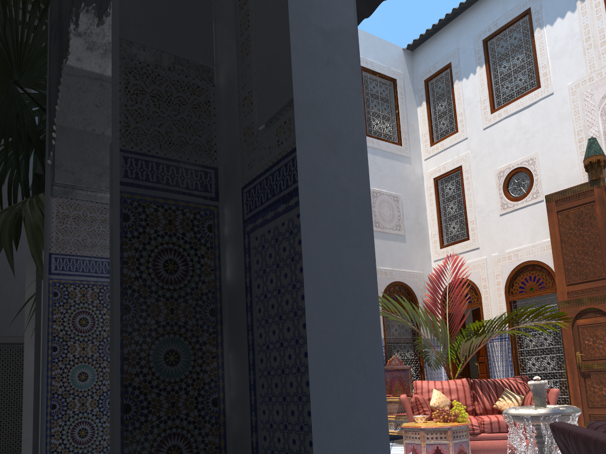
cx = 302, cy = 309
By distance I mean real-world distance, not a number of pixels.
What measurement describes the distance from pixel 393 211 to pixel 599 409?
3235 mm

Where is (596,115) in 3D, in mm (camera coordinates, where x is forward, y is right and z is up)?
(5148, 2912, 1921)

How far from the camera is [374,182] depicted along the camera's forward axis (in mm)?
6525

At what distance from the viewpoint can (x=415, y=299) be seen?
21.7 ft

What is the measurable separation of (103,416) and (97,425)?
0.04 meters

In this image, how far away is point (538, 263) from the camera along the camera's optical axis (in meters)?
5.61

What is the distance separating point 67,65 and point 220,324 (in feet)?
5.21

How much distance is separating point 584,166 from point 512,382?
7.44 feet

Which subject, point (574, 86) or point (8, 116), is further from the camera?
point (574, 86)

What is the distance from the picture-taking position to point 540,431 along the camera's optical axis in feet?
9.59

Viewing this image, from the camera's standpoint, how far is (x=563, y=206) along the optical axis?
5298mm

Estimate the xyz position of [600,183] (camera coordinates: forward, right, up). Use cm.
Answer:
(502, 288, 121)

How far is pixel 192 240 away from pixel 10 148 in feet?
9.89

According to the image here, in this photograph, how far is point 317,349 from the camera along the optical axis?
777mm

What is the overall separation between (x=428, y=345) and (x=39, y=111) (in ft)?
14.6

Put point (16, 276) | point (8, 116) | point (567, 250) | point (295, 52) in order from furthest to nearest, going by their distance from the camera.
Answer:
point (16, 276)
point (567, 250)
point (8, 116)
point (295, 52)

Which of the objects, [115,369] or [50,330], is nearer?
[115,369]

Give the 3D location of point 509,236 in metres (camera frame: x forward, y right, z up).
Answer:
(5.92, 2.36, 0.83)

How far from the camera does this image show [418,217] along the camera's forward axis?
6873 millimetres

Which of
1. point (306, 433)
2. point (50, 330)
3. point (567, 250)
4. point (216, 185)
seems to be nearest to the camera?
point (306, 433)

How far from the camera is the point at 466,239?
6.42 meters

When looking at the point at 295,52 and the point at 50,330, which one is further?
the point at 50,330

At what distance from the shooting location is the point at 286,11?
3.73 feet
